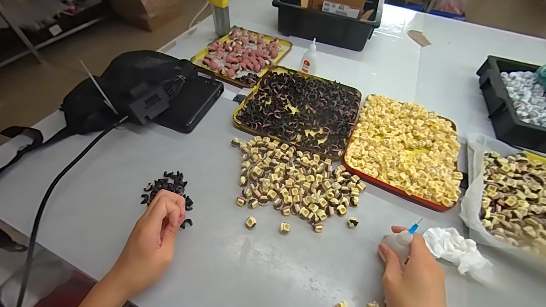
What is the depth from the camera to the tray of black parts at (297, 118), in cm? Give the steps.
Opposite edges: (248, 94), (353, 127)
True span across the line of sight ≈ 25.1 cm
Apparent span = √((353 - 248)² + (127 - 94)²) = 110 px
Focal length ≈ 230 px
Distance from the camera = focal length × true span / apparent span = 230 × 25.1 / 110 = 52.5 cm
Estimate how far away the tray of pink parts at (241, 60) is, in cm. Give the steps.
Opposite edges: (190, 61), (292, 45)
True span across the line of sight ≈ 29.3 cm
Apparent span = √((292 - 190)² + (61 - 45)²) = 103 px
Distance from the camera = focal length × true span / apparent span = 230 × 29.3 / 103 = 65.4 cm
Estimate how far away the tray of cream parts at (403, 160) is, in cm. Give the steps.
Opposite edges: (351, 132), (462, 176)
True span across the line of sight ≈ 24.3 cm
Apparent span = √((462 - 351)² + (176 - 132)²) = 119 px
Distance from the camera = focal length × true span / apparent span = 230 × 24.3 / 119 = 47.0 cm
